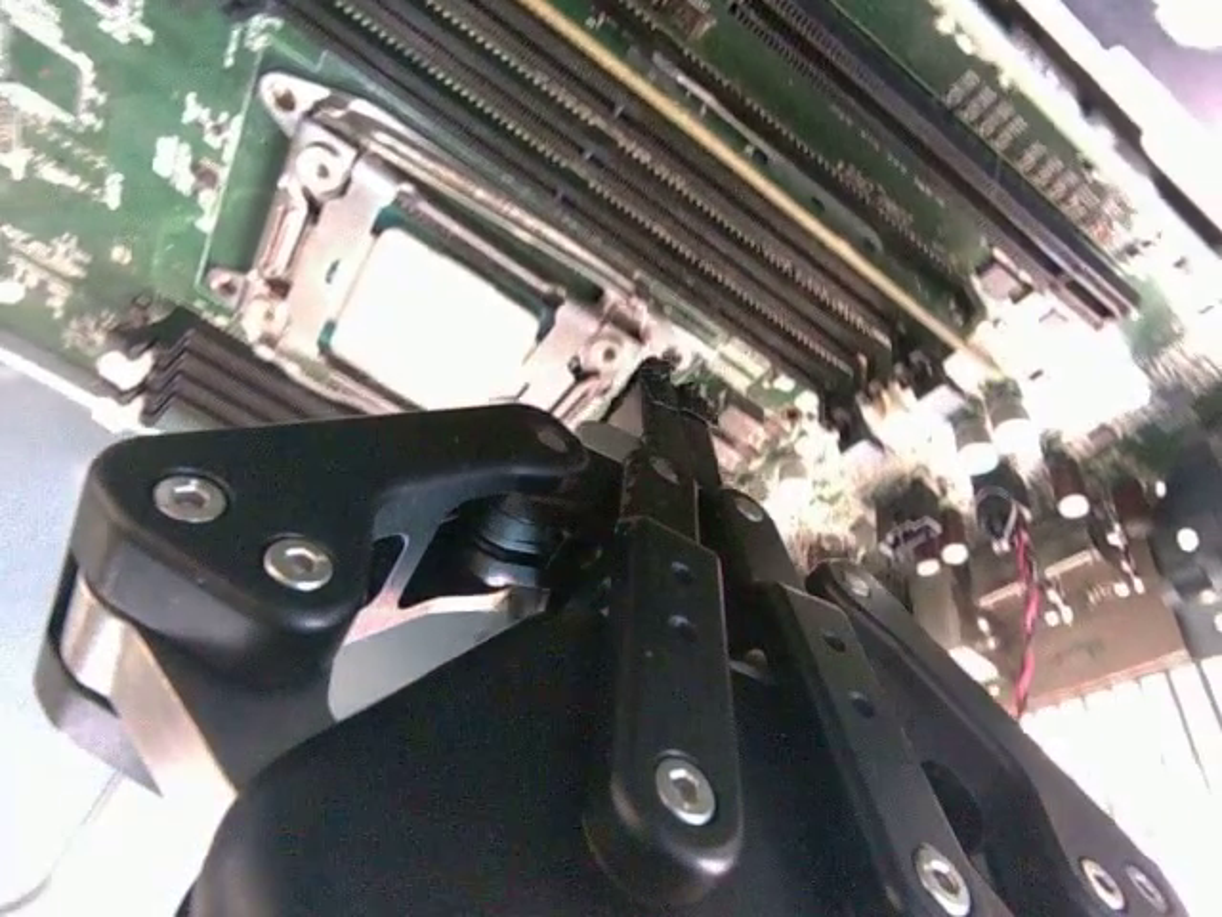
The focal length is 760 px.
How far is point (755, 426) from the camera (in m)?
0.177
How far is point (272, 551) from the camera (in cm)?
7.0
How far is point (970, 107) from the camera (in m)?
0.125
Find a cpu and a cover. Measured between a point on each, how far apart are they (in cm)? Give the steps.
Cpu: at (428, 306), depth ≈ 16.6 cm
Cover: at (352, 245), depth ≈ 16.0 cm
Gap in the image plane ≈ 1.9 cm
Depth gap = 16.6 − 16.0 = 0.6 cm
Distance = √(gap in the image plane² + depth gap²) = √(1.9² + 0.6²) = 2.0 cm
